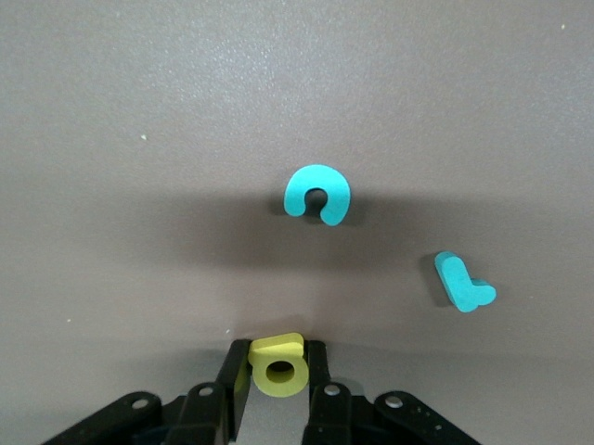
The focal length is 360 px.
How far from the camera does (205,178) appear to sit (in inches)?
5.53

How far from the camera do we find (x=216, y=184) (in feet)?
0.463

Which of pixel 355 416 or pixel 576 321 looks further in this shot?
pixel 576 321

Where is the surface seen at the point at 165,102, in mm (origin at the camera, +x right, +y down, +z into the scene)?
(-50, -47, 134)

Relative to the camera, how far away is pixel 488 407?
0.537 feet

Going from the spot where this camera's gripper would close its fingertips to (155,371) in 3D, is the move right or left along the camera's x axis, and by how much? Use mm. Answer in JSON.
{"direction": "left", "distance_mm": 53}

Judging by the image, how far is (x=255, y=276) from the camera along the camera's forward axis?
14.9cm

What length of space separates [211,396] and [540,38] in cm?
17.1

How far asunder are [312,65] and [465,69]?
0.187ft

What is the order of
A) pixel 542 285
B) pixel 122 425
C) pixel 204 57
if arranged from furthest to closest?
pixel 542 285 > pixel 204 57 > pixel 122 425

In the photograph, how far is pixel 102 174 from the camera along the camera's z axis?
140mm

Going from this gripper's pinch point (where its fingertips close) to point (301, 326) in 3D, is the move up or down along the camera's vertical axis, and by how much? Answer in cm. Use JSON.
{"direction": "up", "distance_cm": 1.9}

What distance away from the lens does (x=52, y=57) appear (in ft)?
0.428

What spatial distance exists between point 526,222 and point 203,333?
0.467 ft

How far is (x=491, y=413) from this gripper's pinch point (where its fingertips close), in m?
0.102

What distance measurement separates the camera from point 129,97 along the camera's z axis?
13.4cm

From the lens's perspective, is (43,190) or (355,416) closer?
(355,416)

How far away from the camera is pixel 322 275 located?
0.150m

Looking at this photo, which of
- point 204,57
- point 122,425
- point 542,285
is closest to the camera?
point 122,425

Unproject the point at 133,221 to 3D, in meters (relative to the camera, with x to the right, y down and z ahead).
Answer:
(-0.067, -0.002, 0.144)

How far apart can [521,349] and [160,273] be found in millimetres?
160

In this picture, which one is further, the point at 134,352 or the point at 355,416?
the point at 134,352

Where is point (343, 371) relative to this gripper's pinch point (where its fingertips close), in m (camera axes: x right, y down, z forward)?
(0.030, 0.002, -0.005)

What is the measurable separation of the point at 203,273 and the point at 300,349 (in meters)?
0.052

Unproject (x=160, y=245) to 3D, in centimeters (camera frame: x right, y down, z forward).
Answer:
(-5.7, 0.8, 14.6)

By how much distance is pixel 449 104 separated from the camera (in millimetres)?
135
